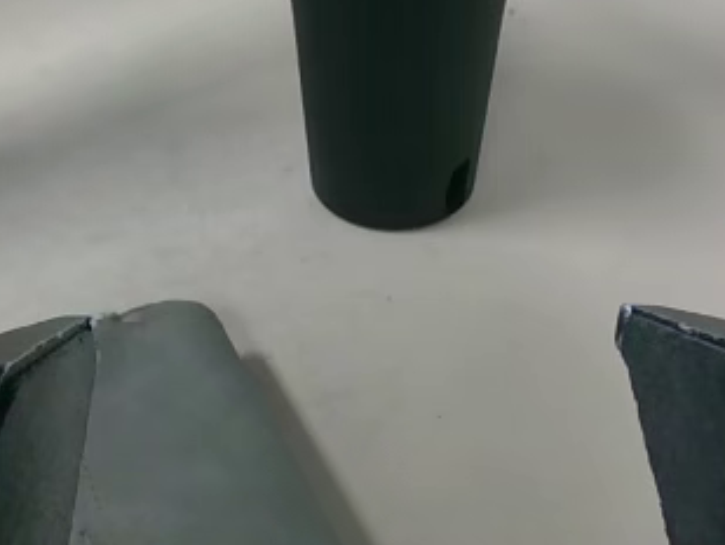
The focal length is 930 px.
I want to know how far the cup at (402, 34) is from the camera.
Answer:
The cup at (402, 34) sits about 0.26 meters away.
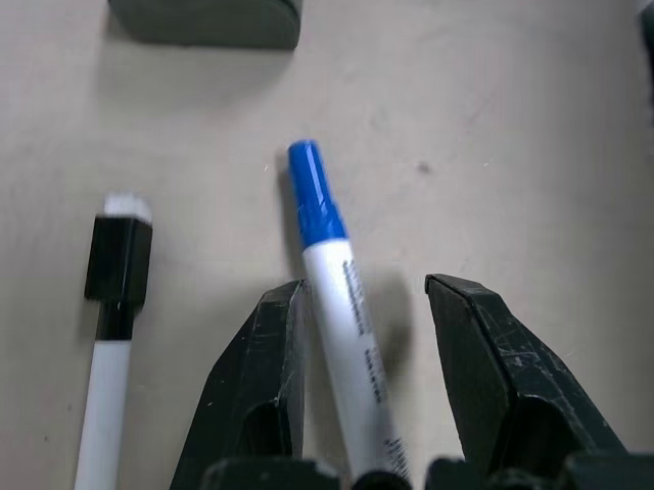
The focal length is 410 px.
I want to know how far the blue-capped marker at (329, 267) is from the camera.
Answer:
The blue-capped marker at (329, 267) sits about 0.11 meters away.
